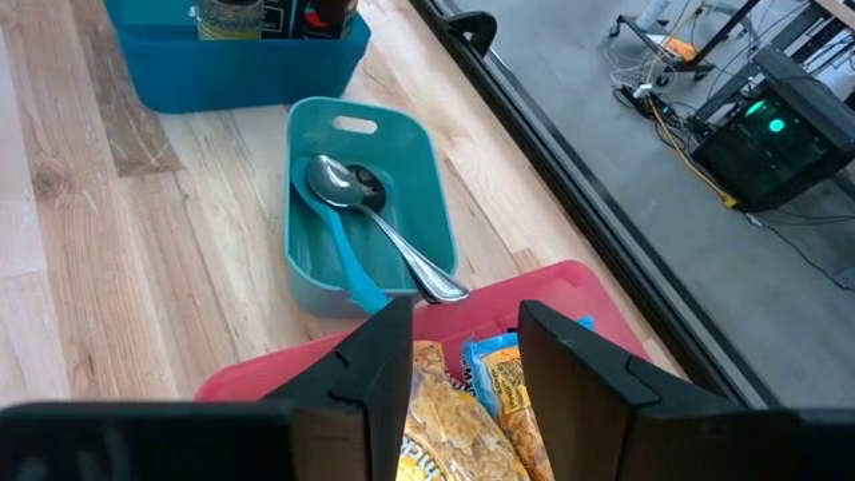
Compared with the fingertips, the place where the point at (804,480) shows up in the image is lower.
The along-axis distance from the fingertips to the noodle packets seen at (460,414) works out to 90 millimetres.
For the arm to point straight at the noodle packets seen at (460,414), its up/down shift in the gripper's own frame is 113 millimetres down.
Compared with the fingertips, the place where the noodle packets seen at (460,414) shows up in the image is lower.
